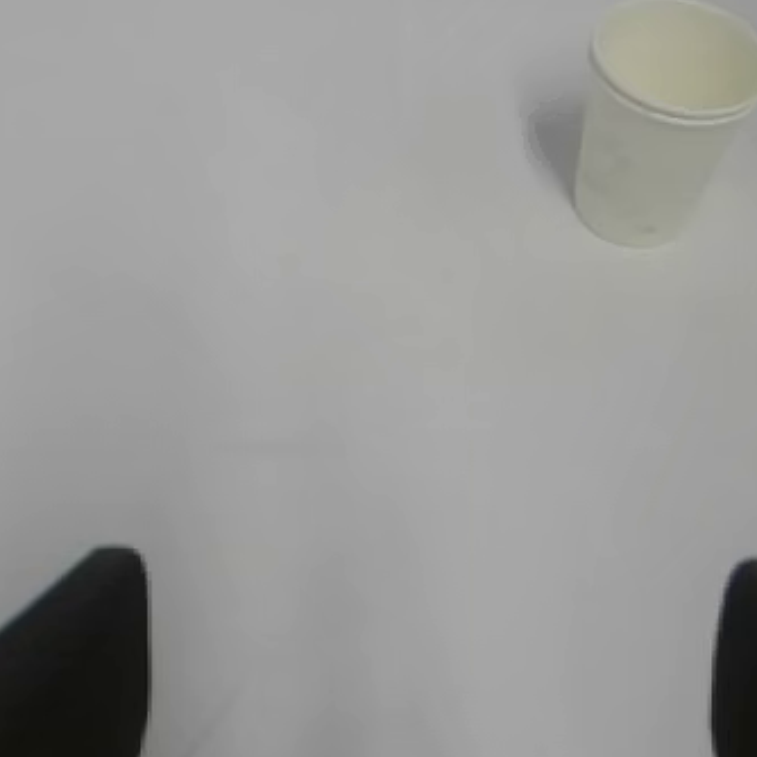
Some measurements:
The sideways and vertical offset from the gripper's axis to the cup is 103 millimetres to the right and 2 millimetres up.
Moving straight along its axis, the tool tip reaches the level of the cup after 367 millimetres.
